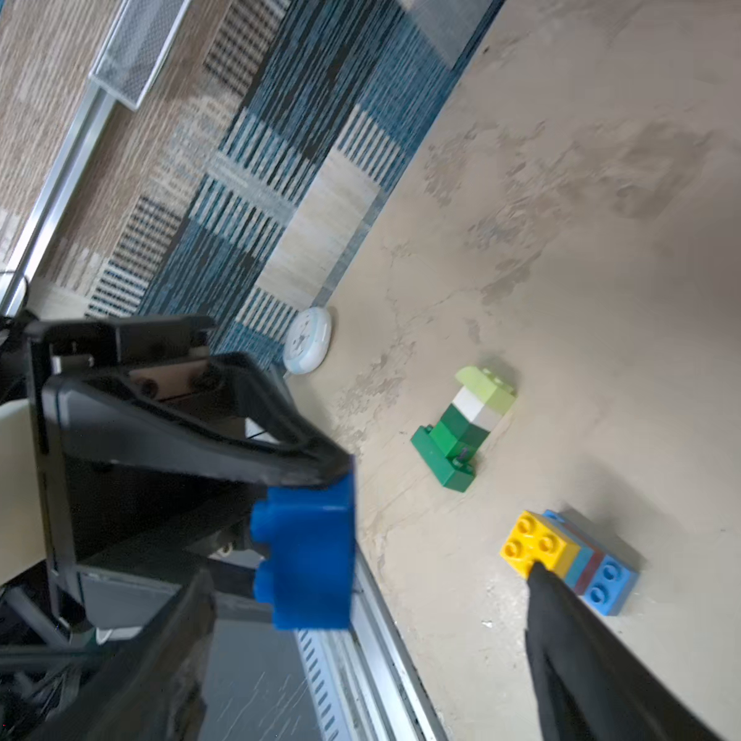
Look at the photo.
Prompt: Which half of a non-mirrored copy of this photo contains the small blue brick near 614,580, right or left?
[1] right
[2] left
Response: [1]

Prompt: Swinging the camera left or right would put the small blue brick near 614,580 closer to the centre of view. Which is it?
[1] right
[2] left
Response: [1]

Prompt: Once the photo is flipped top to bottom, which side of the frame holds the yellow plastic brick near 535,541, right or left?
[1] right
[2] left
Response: [1]

